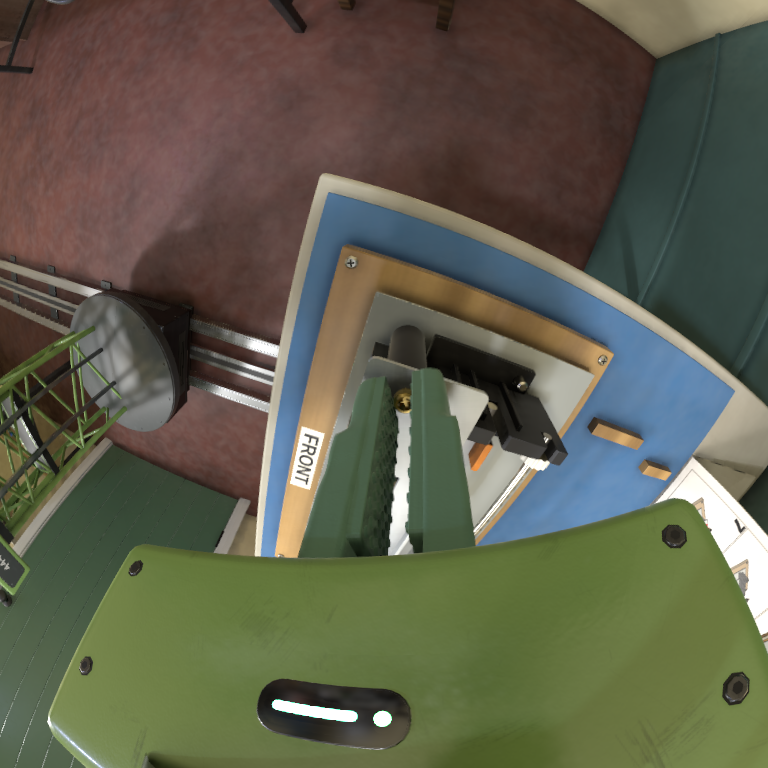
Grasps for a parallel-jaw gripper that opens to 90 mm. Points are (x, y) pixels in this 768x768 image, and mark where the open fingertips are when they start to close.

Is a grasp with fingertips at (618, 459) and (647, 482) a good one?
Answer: No

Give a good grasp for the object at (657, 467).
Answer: [[642, 480], [664, 453]]

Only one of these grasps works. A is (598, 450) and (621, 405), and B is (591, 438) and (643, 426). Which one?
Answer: A

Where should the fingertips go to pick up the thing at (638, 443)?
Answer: [[603, 447], [627, 414]]

